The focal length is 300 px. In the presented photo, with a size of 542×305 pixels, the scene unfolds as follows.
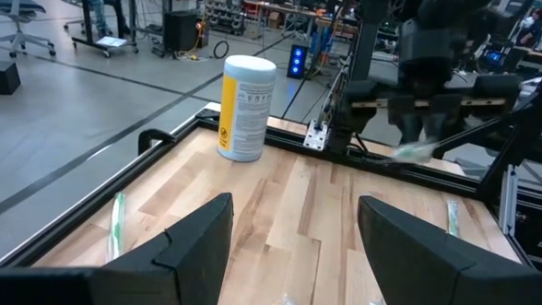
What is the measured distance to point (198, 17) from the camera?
4.723 m

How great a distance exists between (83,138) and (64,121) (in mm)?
351

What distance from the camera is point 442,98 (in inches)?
13.44

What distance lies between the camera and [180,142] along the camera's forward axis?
705mm

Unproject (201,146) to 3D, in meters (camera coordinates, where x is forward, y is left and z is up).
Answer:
(0.706, 0.165, 0.015)

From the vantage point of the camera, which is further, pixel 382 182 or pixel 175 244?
pixel 382 182

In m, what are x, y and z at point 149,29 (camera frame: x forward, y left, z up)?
(4.566, 1.864, 1.883)

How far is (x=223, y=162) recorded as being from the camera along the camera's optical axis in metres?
0.662

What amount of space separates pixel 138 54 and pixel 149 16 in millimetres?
1039

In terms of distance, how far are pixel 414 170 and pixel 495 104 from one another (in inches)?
16.84

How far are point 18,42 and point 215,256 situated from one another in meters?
4.776

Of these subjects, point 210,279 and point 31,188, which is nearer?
point 210,279

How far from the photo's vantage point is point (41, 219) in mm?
1507

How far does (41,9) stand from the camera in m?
3.979

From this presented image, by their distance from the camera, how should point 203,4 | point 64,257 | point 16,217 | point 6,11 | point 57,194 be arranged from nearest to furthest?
point 64,257 < point 16,217 < point 57,194 < point 6,11 < point 203,4

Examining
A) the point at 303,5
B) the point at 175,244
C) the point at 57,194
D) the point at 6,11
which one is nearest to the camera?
the point at 175,244

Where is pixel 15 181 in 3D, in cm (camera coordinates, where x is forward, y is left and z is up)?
(170.5, 148.8, -17.2)

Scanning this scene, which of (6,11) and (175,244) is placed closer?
(175,244)

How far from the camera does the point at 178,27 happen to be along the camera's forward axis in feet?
14.049

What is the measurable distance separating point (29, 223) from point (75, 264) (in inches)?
57.67

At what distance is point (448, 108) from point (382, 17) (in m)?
0.371

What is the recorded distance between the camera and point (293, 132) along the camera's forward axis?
820 millimetres

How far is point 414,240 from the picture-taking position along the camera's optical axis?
0.072 m
